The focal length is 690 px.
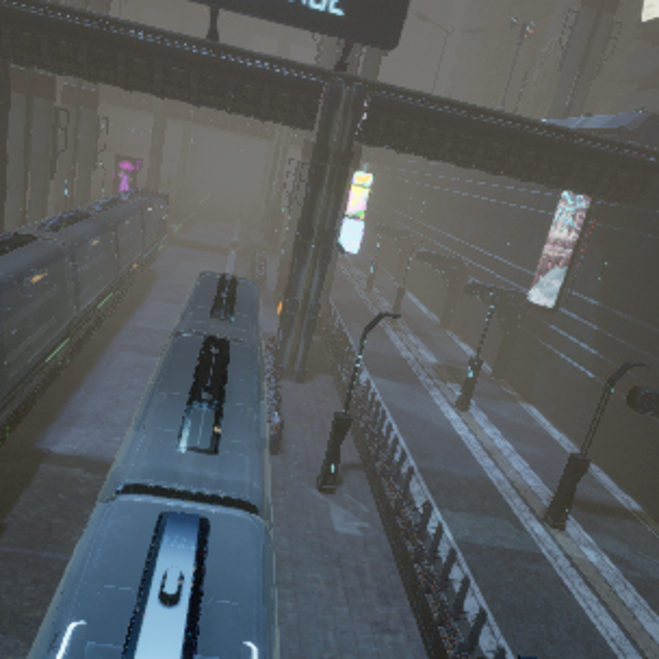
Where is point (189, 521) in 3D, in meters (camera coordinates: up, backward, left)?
(-2.19, -7.55, 1.59)

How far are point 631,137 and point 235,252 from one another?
1591 inches

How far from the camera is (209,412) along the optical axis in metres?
10.7

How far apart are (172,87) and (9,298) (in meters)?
11.5

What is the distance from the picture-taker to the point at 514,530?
2105 cm

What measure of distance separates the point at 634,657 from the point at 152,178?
74863 mm

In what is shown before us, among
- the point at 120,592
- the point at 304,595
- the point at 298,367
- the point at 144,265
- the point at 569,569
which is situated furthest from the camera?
the point at 144,265

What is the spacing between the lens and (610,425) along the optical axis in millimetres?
28856

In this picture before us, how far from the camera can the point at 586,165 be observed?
2954 centimetres

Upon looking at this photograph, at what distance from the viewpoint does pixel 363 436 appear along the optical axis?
24.3 m

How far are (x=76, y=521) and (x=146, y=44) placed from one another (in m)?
17.4

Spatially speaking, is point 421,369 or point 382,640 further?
point 421,369

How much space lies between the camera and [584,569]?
1947 centimetres

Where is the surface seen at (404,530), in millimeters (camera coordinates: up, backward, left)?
(-5240, -17432, -1936)

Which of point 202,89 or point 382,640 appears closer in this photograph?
point 382,640

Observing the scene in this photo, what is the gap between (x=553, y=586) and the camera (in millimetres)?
18126

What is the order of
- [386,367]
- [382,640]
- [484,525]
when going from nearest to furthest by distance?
1. [382,640]
2. [484,525]
3. [386,367]

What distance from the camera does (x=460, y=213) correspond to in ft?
182

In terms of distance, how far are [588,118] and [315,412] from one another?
2387cm

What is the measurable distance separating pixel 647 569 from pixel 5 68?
29758 mm

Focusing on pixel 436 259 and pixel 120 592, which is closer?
pixel 120 592

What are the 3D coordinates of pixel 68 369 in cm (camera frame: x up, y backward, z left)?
(-184, -2932, 1118)

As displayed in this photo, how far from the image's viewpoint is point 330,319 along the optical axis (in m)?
45.7
